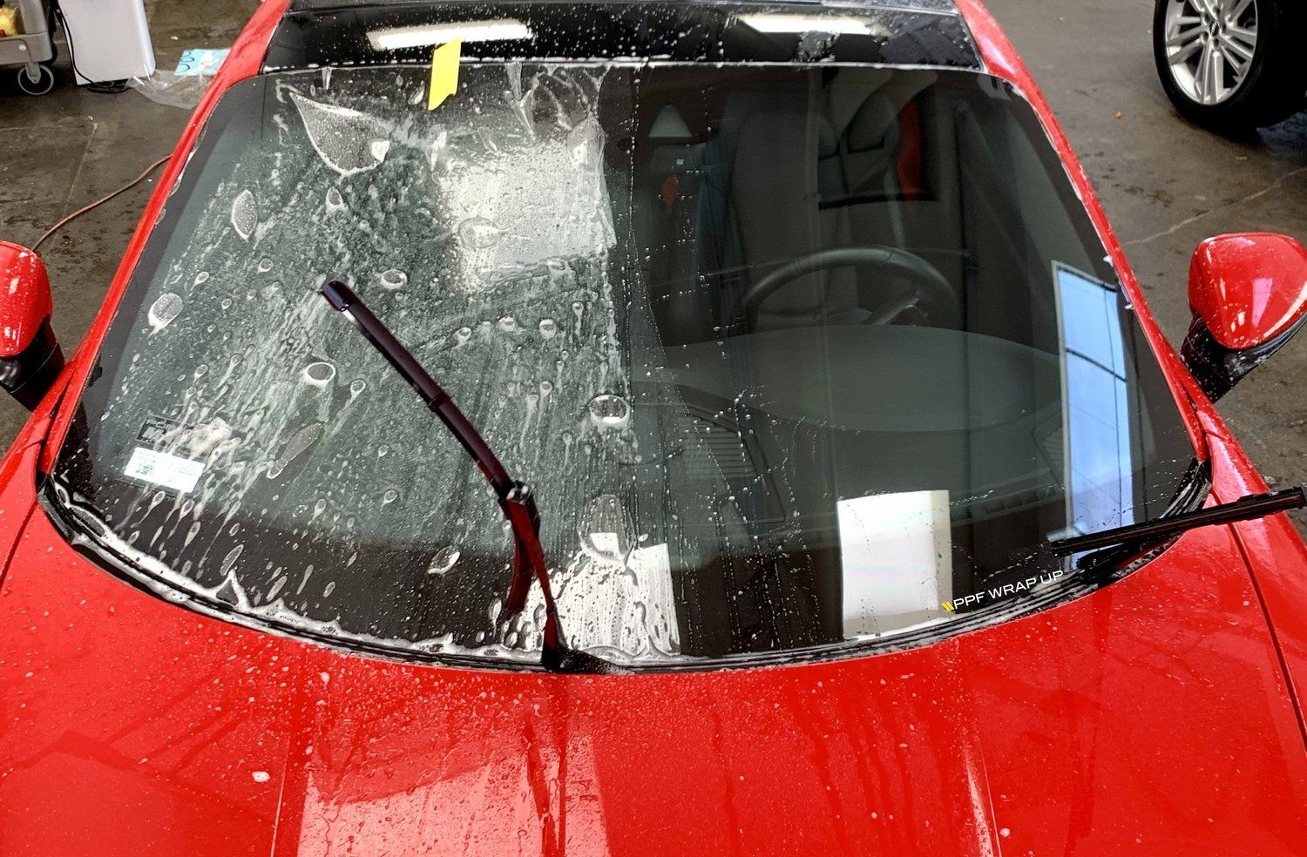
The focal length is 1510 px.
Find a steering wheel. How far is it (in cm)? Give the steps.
Pixel: (877, 256)
Edges: (760, 280), (956, 295)
Size in pixels = √((956 - 760)² + (295 - 280)²) = 197 px
True size ≈ 31.4 cm
Depth = focal length × true size / size in pixels = 1510 × 31.4 / 197 = 240.7 cm
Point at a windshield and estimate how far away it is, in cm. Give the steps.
Pixel: (619, 361)
Edges: (93, 376), (1144, 345)
Size in pixels = √((1144 - 93)² + (376 - 345)²) = 1051 px
True size ≈ 159.6 cm
Depth = focal length × true size / size in pixels = 1510 × 159.6 / 1051 = 229.3 cm
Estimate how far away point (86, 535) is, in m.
2.12
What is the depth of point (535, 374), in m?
2.25
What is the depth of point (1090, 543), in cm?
213.4
